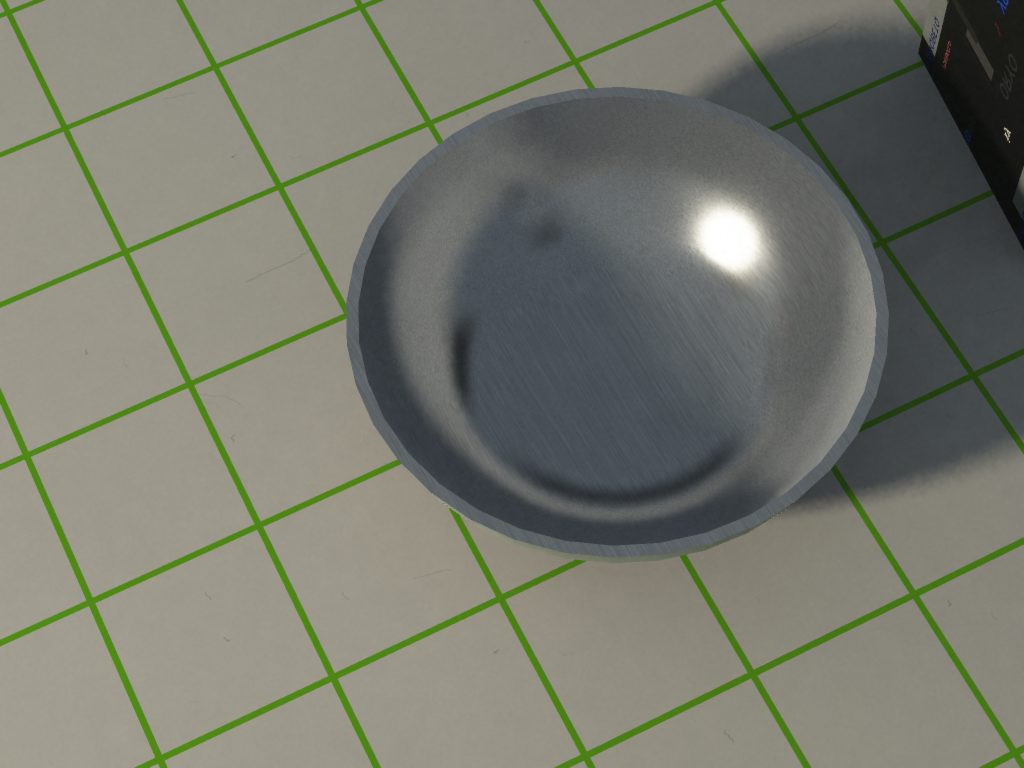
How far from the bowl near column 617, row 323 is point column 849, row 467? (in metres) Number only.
0.071
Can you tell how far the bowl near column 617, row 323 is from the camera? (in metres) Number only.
0.578
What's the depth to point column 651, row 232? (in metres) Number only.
0.583
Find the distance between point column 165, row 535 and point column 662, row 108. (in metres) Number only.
0.167
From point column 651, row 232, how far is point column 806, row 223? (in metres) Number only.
0.045
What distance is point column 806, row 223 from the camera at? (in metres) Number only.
0.560
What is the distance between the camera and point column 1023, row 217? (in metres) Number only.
0.582
